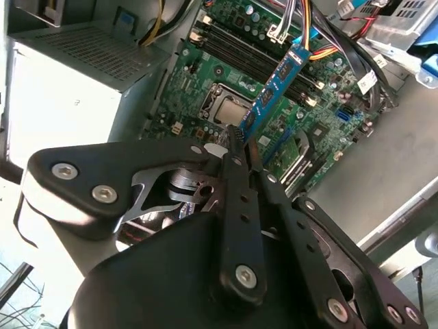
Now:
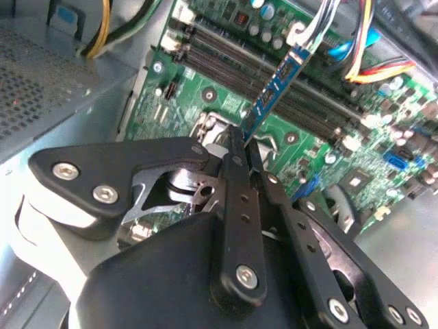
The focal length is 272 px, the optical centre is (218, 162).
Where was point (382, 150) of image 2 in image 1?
[334, 108]
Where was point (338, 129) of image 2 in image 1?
[303, 93]
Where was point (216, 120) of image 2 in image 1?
[223, 88]
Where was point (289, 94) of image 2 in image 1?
[268, 68]
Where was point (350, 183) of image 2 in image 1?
[314, 133]
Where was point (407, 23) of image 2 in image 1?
[327, 23]
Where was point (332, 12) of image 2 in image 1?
[289, 17]
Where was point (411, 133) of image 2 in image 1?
[349, 95]
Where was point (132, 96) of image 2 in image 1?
[166, 73]
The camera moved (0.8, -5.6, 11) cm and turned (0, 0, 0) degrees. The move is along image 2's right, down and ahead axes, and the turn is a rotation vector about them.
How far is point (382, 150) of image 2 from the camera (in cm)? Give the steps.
Same point in image 1: (334, 108)
Lens distortion: small
With the camera's turn undone = (334, 108) rotated by (0, 0, 0) degrees = (334, 108)
Parallax in x = 334 - 382 = -48 px
Pixels from centre = 334 - 218 = 116 px
Depth = (focal length × move right - pixels from centre × move ahead) / parallax = (272 × 0.8 - 116 × 11) / (-48) = (217.6 - 1276) / (-48) = -1058.4 / (-48) = 22.1 cm
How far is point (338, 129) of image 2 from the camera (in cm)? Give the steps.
Same point in image 1: (303, 93)
Lens distortion: small
With the camera's turn undone = (303, 93) rotated by (0, 0, 0) degrees = (303, 93)
Parallax in y = 93 - 129 = -36 px
Pixels from centre = 93 - 162 = -69 px
Depth = (focal length × move down - pixels from centre × move ahead) / parallax = (272 × (-5.6) - (-69) × 11) / (-36) = (-1523.2 - (-759)) / (-36) = -764.2 / (-36) = 21.2 cm
